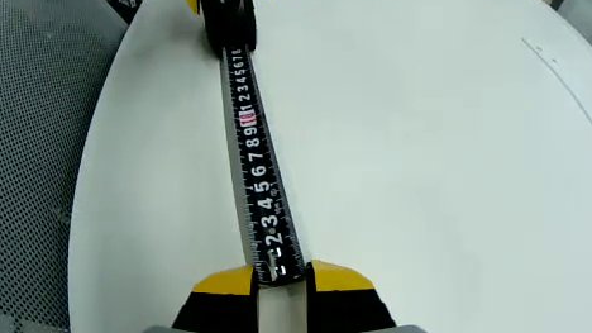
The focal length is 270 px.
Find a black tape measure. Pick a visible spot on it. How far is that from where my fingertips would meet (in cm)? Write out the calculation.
Where the fingertips would meet: at (293, 261), depth ≈ 12.5 cm
Black tape measure: at (278, 262), depth ≈ 11.6 cm
Forward = object depth − fingertip depth = 11.6 − 12.5 = -0.9 cm
Right of the fingertips ≈ -0.7 cm
Down from the fingertips ≈ -0.4 cm
Straight-line distance = √(forward² + right² + down²) = √((-0.9)² + (-0.7)² + (-0.4)²) = 1.2 cm
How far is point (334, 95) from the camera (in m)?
0.199
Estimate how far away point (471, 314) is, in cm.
9.9
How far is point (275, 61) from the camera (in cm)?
22.6
